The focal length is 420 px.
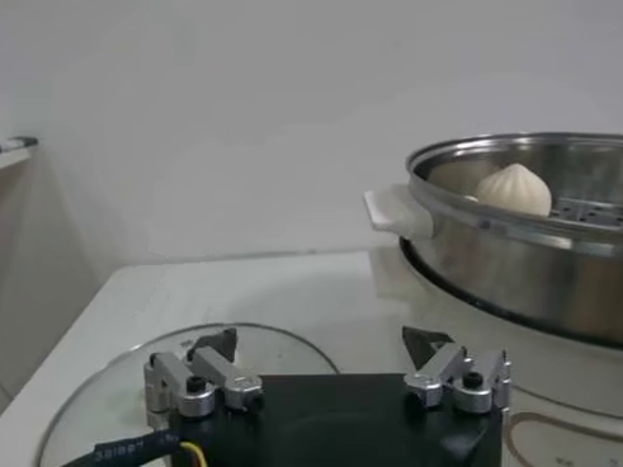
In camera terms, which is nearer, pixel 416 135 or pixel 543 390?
pixel 543 390

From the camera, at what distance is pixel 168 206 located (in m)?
0.677

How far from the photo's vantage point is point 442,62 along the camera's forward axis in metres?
0.613

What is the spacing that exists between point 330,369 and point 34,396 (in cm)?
31.6

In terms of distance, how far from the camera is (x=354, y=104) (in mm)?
632

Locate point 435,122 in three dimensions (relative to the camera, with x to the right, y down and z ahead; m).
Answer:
(0.189, -0.169, 0.647)

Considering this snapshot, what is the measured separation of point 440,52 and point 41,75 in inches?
22.74

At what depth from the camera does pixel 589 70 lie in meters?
0.623

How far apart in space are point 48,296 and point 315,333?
525mm

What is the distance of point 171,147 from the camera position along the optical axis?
25.24 inches

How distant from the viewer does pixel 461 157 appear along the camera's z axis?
0.454m

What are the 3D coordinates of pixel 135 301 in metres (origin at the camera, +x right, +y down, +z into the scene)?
(-0.259, 0.099, 0.601)

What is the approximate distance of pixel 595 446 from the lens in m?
0.273

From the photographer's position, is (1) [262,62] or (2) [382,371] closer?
(2) [382,371]

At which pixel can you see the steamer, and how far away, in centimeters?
(562, 255), 24.1 centimeters

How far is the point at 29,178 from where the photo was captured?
0.647 m

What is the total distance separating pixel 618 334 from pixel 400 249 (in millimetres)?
171

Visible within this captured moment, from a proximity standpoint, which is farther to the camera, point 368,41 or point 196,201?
point 196,201
